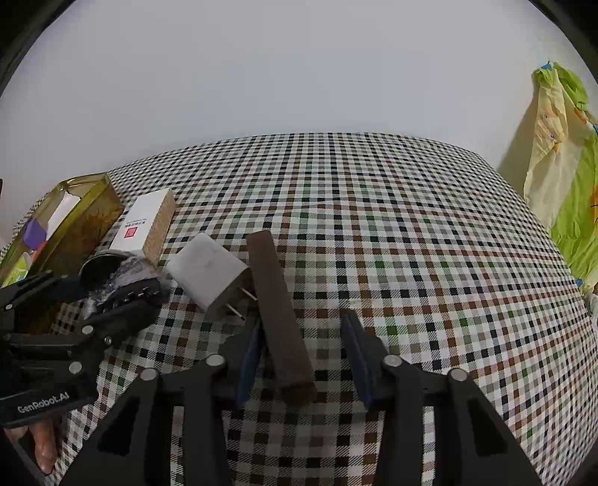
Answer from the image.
The point at [151, 232] from the point at [425, 326], distance in cm? No need to be exact. Just the number. -> 18
Find the depth of the point at [249, 214]. Measure in cm. No need to be exact. Just the number. -> 17
Estimate the distance from the camera to the point at [425, 326]. Measure in cm. No need to be exact. Just the number. -> 11
Range to the point at [151, 232] in cm? No need to be exact. Just the number. -> 13
Is the distance from the camera to the point at [488, 284] smaller than the distance from the camera to the point at [415, 79]? -> yes
